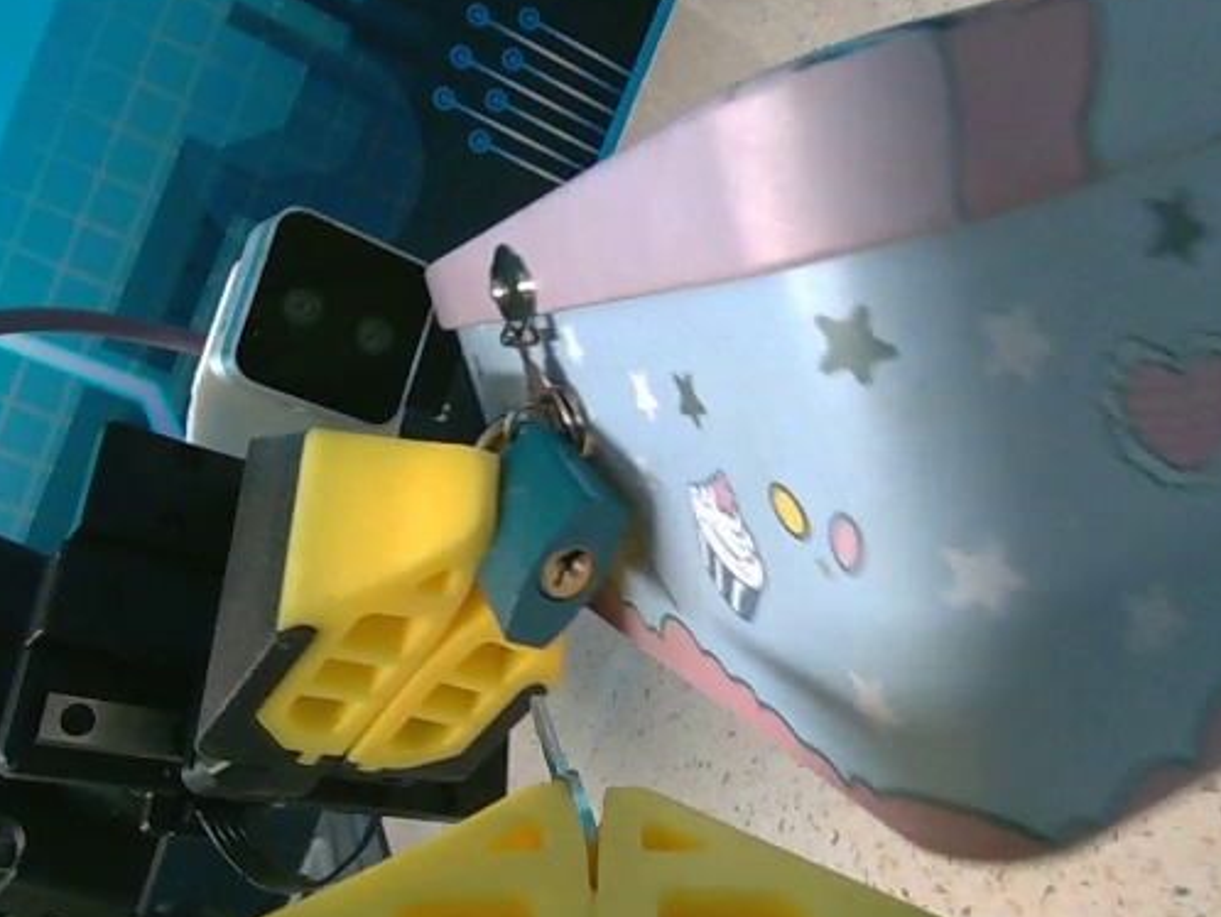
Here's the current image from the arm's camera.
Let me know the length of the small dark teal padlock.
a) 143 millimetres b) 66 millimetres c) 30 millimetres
c)

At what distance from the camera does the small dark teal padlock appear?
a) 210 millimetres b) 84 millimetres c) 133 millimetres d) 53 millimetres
c)

